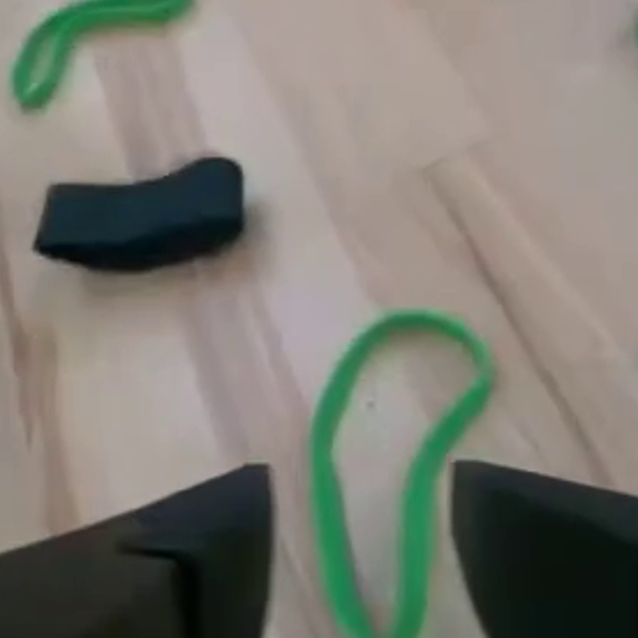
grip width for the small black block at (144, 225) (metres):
0.023
